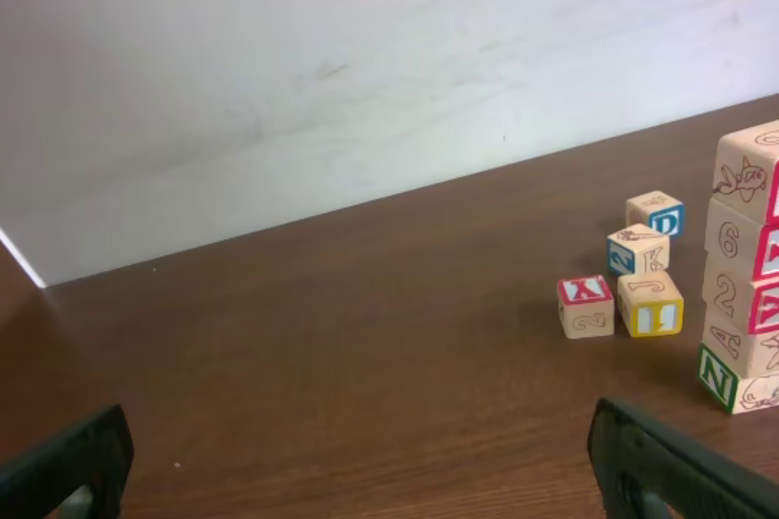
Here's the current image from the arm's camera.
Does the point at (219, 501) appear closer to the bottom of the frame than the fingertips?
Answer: Yes.
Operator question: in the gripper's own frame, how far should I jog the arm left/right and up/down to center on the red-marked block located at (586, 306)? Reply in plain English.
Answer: Aligning the claw with the red-marked block located at (586, 306) in gripper coordinates takes 14.9 centimetres right and 9.2 centimetres down.
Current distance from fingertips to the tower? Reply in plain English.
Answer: Around 20.6 centimetres, I'd say.
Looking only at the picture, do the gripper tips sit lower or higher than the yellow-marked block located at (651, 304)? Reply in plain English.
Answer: The gripper tips are lower in the picture.
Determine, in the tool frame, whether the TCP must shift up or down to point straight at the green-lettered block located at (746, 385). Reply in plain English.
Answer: The gripper should go down.
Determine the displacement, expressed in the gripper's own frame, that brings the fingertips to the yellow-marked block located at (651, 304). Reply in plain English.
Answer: It's 18.4 centimetres right, 8.4 centimetres down and 18.3 centimetres forward in the gripper's frame.
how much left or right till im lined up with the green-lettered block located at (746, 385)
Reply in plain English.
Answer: That's 19.5 centimetres right.
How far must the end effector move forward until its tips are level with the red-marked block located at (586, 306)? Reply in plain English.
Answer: About 19.5 centimetres, forward only.
